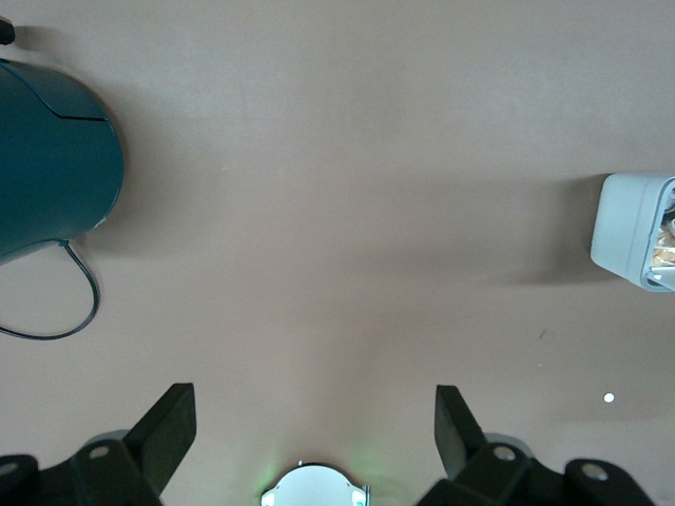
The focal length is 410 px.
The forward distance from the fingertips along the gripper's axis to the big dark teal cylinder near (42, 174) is 25 cm.
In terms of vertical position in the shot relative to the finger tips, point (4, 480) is further down.
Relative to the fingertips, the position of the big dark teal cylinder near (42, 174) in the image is higher.
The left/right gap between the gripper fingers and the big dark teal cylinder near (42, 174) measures 29 cm left.
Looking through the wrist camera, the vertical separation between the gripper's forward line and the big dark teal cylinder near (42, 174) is 12 cm up.
